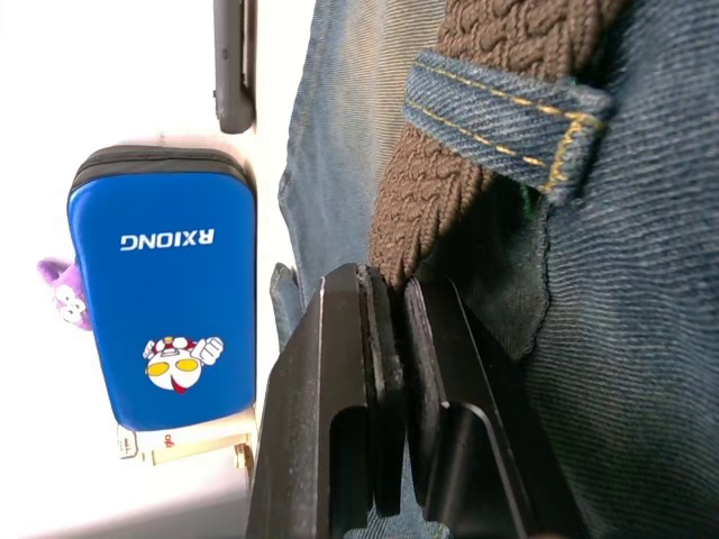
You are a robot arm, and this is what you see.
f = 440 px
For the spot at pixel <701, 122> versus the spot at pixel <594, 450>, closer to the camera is the spot at pixel <701, 122>.
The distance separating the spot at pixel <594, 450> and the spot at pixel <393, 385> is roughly 4.0 cm.
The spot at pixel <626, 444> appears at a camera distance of 6.9 cm.
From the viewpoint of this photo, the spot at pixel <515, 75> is 6.1 cm away.
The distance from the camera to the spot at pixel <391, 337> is 6.7 cm.
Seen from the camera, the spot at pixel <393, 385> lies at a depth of 6.1 cm.
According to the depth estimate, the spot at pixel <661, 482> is 6.5 cm from the camera.
